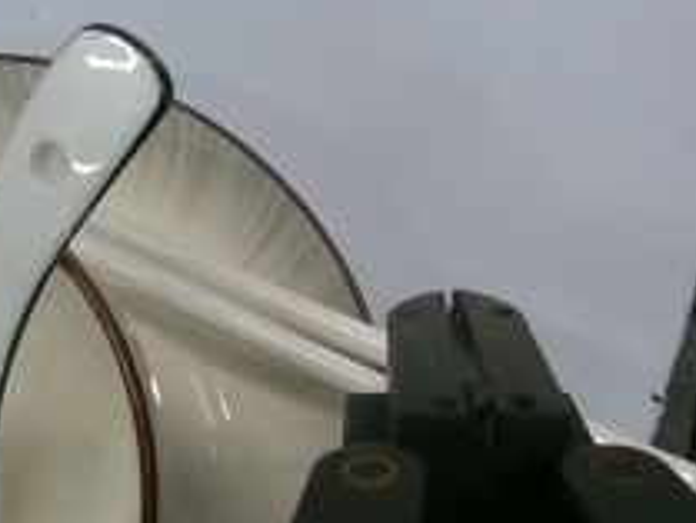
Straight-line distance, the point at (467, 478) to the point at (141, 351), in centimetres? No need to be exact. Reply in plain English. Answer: 12 cm
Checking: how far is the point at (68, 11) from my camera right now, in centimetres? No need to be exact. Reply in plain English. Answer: Around 21 cm.
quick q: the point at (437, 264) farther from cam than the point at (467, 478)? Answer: Yes.
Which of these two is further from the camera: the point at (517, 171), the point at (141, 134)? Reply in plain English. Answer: I think the point at (517, 171).
